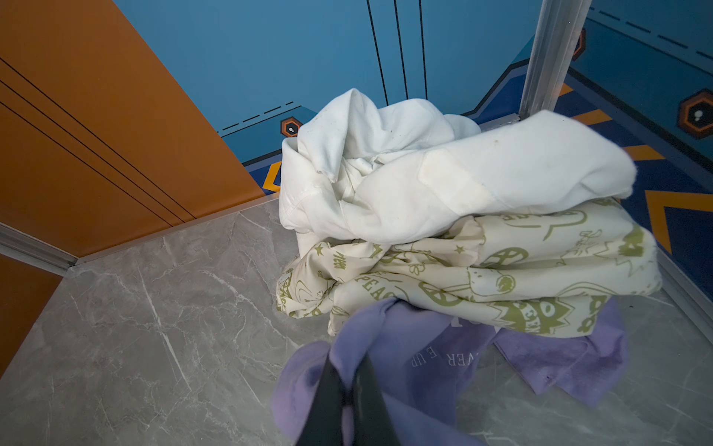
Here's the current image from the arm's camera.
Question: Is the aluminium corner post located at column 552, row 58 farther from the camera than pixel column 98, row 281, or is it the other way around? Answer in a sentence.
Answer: Measured from the camera, the farther of the aluminium corner post located at column 552, row 58 and pixel column 98, row 281 is pixel column 98, row 281.

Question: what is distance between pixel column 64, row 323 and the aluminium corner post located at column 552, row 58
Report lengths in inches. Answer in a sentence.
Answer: A string stretched from pixel column 64, row 323 to the aluminium corner post located at column 552, row 58 would measure 41.8 inches.

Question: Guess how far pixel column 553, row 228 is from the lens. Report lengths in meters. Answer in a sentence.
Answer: In this image, the depth of pixel column 553, row 228 is roughly 0.126 meters.

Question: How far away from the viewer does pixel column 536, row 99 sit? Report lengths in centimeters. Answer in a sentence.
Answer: In camera coordinates, pixel column 536, row 99 has a depth of 45.5 centimeters.

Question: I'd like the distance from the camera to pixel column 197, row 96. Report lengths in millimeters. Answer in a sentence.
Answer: Relative to the camera, pixel column 197, row 96 sits at a depth of 426 millimeters.

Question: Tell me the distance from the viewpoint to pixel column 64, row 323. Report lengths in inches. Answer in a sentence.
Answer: The z-distance from the camera to pixel column 64, row 323 is 21.4 inches.

